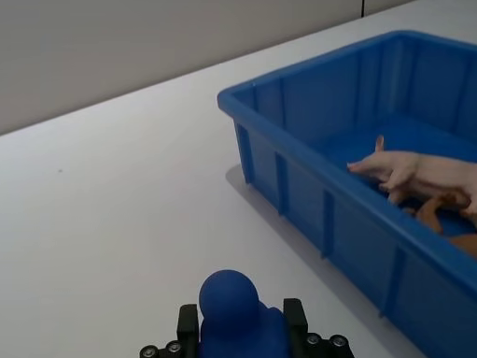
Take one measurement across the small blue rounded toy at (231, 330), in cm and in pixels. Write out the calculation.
Real size ≈ 3.9 cm
Edges: (200, 330), (288, 330)
Size in the image = 288 - 200 = 88 px
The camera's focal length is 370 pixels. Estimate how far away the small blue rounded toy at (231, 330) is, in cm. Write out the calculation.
Depth = focal length × real size / size in the image = 370 × 3.9 / 88 = 16.4 cm
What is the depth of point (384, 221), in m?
0.137
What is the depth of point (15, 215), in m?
0.281
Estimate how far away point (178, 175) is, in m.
0.298
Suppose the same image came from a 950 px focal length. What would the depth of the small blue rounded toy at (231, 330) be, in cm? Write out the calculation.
Depth = focal length × real size / size in the image = 950 × 3.9 / 88 = 42.1 cm
